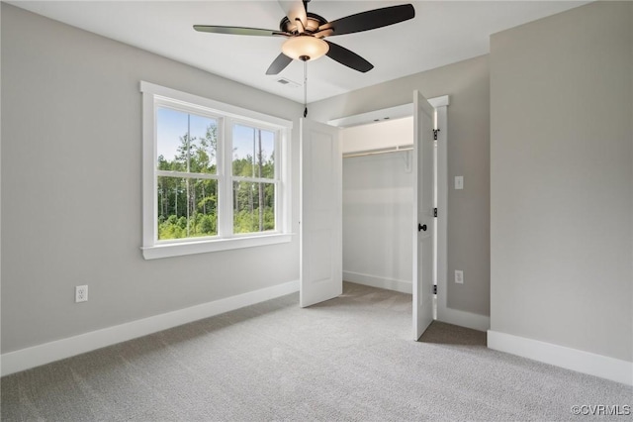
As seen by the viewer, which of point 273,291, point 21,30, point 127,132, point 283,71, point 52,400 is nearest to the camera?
point 52,400

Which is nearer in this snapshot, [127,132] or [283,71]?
[127,132]

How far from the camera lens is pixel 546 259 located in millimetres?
2469

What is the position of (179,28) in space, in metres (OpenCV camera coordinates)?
(-1.07, -1.42, 2.58)

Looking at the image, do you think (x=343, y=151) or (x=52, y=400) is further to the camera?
(x=343, y=151)

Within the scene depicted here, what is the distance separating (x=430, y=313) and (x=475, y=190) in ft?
4.16

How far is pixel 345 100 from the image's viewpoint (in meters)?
4.20

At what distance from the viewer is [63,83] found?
98.7 inches

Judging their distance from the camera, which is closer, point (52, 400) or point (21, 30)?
point (52, 400)

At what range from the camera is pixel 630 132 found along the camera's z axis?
2.16 m

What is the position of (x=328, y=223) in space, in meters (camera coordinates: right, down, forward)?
(0.15, 0.15, 4.05)

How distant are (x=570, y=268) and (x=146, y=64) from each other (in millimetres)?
3819

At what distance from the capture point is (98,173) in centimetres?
269

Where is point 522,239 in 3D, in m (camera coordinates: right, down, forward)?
(1.61, 0.22, 2.57)

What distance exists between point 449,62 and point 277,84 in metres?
1.84

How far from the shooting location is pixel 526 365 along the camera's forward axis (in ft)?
7.91

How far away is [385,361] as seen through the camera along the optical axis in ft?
8.07

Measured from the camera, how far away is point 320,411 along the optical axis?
1.86m

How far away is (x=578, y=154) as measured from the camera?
235cm

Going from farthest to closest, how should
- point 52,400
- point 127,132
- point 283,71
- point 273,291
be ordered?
point 273,291 > point 283,71 > point 127,132 > point 52,400

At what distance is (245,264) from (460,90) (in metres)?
2.92

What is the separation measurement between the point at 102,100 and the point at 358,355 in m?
2.90

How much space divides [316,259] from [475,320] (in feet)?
5.71
